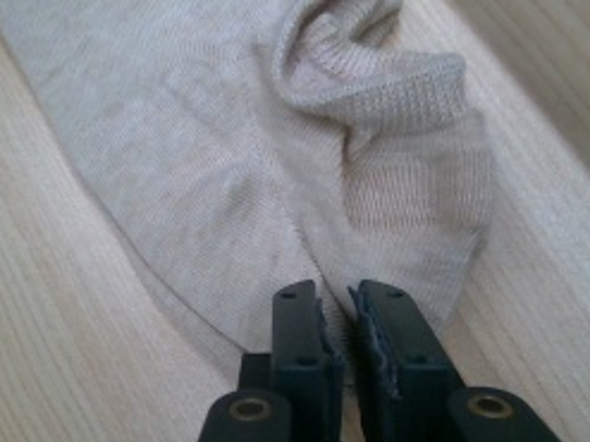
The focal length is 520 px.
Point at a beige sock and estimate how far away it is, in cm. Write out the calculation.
Position in the image: (273, 144)
Endpoints: (89, 186), (490, 186)
Span in the image = 490 - 89 = 401 px
Physical span ≈ 9.5 cm
Distance = focal length × physical span / span in the image = 520 × 9.5 / 401 = 12.3 cm
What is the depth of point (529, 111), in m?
0.118
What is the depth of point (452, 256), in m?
0.105
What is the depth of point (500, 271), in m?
0.114
